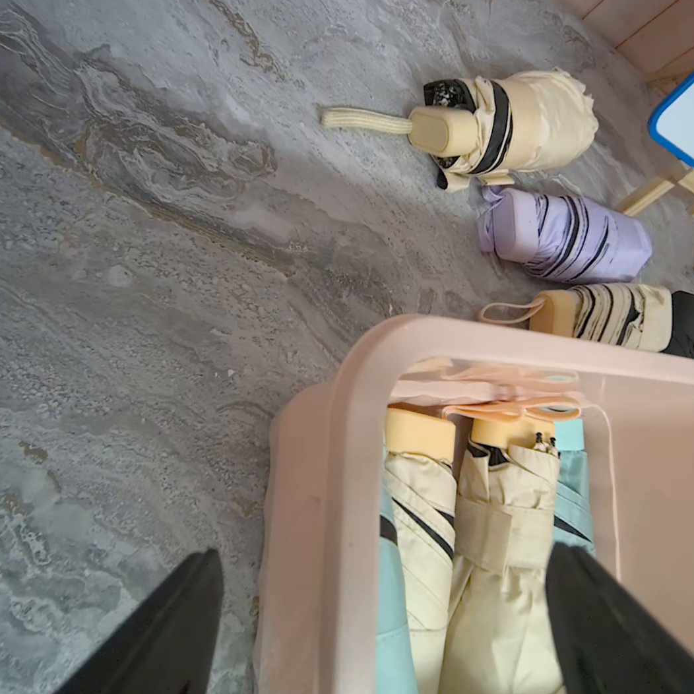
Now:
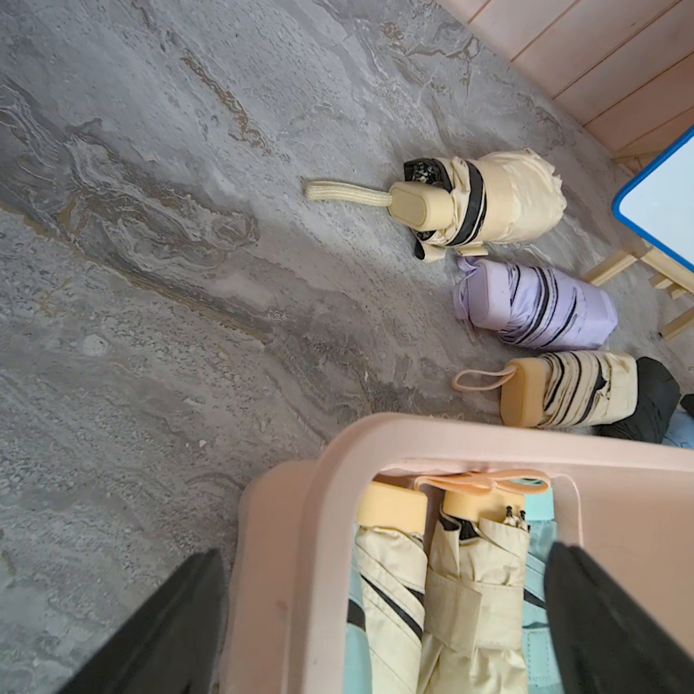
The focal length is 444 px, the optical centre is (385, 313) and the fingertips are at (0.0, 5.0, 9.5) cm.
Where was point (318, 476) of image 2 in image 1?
[345, 373]
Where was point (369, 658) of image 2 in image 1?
[402, 573]
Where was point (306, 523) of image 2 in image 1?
[336, 420]
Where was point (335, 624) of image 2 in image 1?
[368, 514]
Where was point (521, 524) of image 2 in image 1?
[551, 450]
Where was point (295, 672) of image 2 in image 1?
[331, 555]
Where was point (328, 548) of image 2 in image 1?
[358, 441]
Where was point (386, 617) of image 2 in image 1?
[418, 537]
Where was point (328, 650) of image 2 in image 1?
[362, 535]
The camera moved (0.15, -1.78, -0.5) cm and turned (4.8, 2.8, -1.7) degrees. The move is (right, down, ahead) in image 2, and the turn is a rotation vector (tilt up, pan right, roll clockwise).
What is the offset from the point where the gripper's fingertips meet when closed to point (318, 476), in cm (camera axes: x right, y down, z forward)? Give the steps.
Same point in image 1: (345, 373)
Lens distortion: small, but non-square pixels can throw off triangulation
Depth ≈ 12.4 cm
Right of the camera ≈ -1.9 cm
Down from the camera ≈ 4.2 cm
Offset = (right, down, depth) - fingertips = (-1.9, 4.2, 12.4) - (0.0, 5.0, 9.5) = (-1.9, -0.8, 2.9) cm
Would the fingertips close on that exact spot? no
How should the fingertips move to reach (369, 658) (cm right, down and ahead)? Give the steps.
Same point in image 1: (402, 573)
Lens distortion: small, but non-square pixels can throw off triangulation
Depth ≈ 21.1 cm
Right of the camera ≈ -0.7 cm
Down from the camera ≈ 15.3 cm
Offset = (right, down, depth) - fingertips = (-0.7, 15.3, 21.1) - (0.0, 5.0, 9.5) = (-0.7, 10.3, 11.6) cm
Would the fingertips close on that exact spot? no
